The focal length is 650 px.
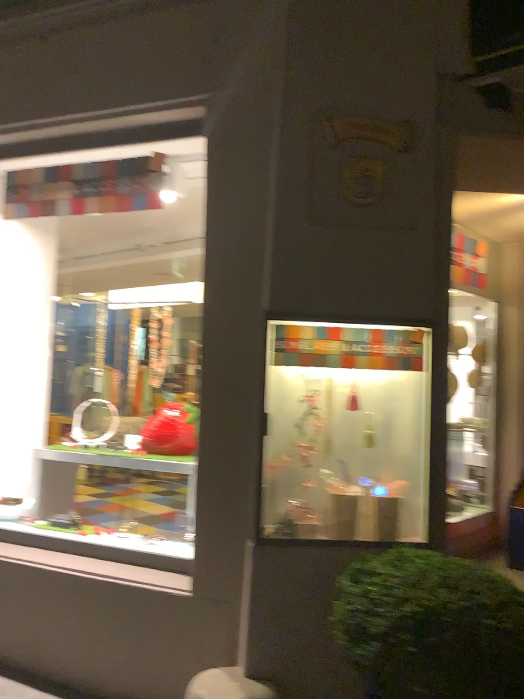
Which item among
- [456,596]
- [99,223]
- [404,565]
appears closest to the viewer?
[456,596]

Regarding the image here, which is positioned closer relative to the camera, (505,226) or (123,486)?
(123,486)

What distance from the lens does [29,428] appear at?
168 inches

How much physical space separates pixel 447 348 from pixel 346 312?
548 millimetres

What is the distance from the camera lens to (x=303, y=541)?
108 inches

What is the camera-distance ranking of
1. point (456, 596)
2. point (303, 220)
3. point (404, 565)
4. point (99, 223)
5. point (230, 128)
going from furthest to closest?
point (99, 223)
point (230, 128)
point (303, 220)
point (404, 565)
point (456, 596)

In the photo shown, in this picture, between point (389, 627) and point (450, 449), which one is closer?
point (389, 627)

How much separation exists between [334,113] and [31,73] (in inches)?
71.4

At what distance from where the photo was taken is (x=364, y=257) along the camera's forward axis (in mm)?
2813

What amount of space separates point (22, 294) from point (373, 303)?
2.48m

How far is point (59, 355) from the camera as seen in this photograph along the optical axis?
14.9 ft

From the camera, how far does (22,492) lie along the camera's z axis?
422 centimetres

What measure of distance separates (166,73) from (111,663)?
2891 mm

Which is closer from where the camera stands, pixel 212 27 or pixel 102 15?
pixel 212 27

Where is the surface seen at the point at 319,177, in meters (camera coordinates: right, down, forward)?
(0.25, -0.75, 2.83)

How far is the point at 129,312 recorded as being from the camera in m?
4.16

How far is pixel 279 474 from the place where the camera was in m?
2.87

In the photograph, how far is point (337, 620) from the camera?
236cm

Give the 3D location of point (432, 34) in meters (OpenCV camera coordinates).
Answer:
(0.78, -1.44, 2.92)

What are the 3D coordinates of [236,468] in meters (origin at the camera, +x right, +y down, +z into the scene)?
(-0.11, 0.53, 2.95)

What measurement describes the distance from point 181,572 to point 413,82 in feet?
8.23

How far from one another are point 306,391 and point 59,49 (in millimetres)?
2306

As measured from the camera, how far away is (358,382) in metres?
2.89
